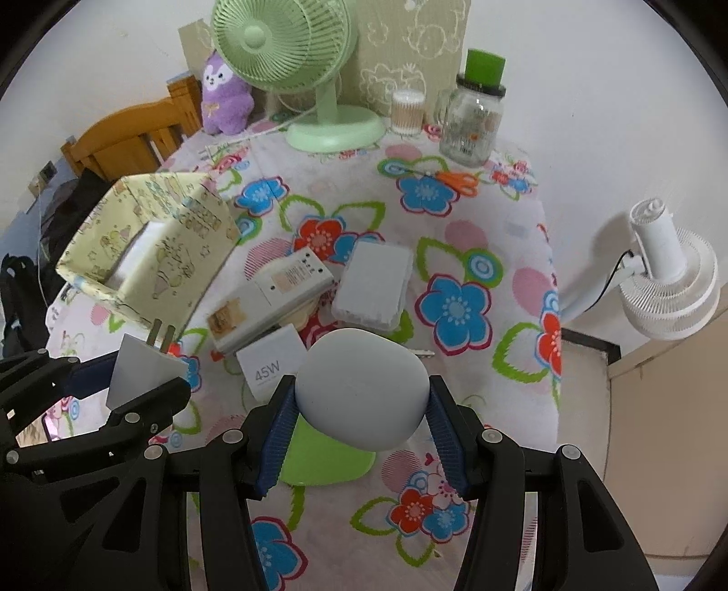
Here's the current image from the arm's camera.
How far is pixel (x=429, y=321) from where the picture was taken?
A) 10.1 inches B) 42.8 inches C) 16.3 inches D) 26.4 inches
A) 10.1 inches
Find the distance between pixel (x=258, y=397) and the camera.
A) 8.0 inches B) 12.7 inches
A) 8.0 inches
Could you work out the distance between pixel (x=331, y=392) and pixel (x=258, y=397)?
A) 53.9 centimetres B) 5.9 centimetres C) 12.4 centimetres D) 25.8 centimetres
C) 12.4 centimetres
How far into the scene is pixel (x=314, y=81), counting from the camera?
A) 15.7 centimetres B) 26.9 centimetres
B) 26.9 centimetres
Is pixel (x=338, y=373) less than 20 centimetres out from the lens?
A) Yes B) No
A) Yes
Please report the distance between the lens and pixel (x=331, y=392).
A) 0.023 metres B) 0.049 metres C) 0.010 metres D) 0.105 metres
D) 0.105 metres
